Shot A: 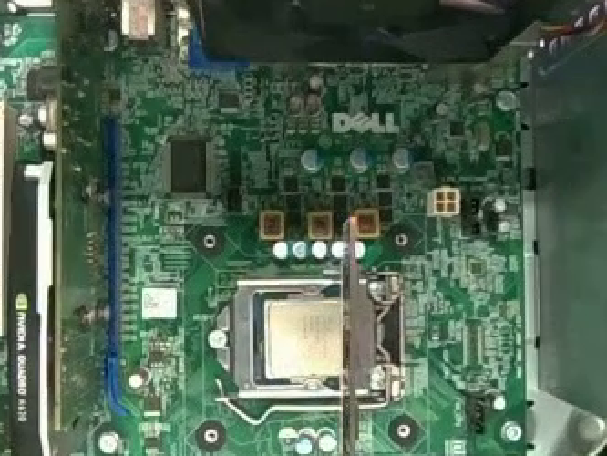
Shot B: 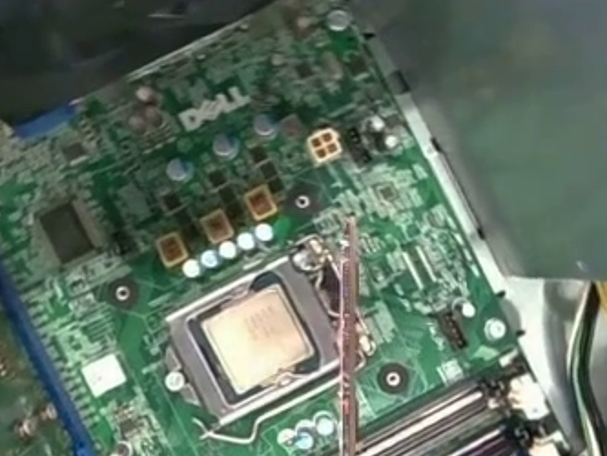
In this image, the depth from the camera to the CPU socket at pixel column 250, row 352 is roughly ten inches.
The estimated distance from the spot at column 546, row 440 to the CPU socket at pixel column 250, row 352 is four inches.
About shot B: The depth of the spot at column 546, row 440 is ten inches.
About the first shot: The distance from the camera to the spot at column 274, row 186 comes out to eleven inches.
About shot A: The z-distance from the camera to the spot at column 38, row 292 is eight inches.
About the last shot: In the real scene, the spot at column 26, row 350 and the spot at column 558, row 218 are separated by seven inches, point to point.
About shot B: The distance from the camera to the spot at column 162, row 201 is eleven inches.
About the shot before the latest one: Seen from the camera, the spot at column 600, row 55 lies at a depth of ten inches.
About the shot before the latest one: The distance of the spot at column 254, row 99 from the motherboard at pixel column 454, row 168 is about three inches.
